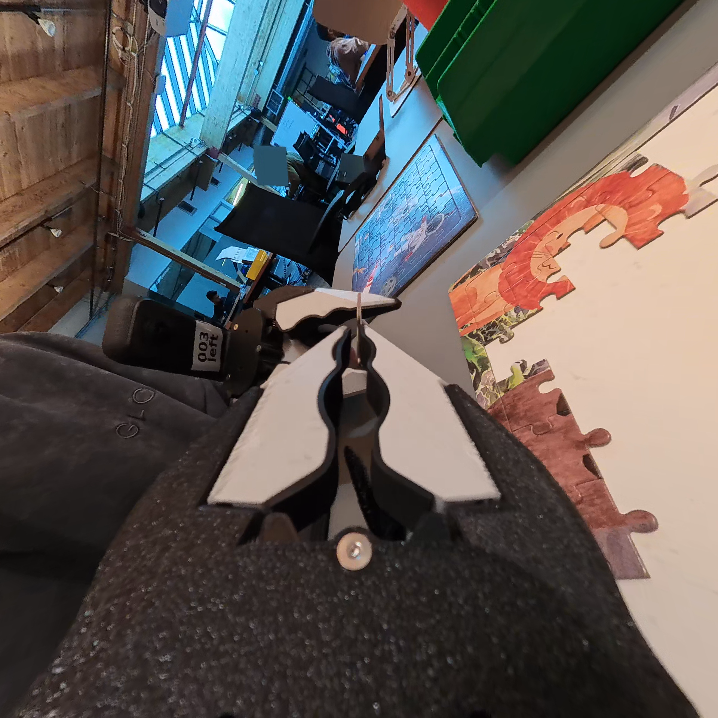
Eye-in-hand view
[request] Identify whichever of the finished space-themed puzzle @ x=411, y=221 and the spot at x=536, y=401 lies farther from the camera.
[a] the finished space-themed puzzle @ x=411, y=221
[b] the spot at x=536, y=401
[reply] [a] the finished space-themed puzzle @ x=411, y=221
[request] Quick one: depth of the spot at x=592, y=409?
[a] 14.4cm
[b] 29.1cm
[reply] [a] 14.4cm
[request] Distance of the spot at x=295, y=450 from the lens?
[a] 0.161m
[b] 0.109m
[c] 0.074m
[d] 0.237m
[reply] [c] 0.074m
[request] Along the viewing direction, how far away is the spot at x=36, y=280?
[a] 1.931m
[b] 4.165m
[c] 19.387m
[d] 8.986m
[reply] [b] 4.165m
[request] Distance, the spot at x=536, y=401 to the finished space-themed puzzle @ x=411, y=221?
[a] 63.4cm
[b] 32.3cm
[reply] [b] 32.3cm
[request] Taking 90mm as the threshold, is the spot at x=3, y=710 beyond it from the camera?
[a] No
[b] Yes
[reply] [b] Yes
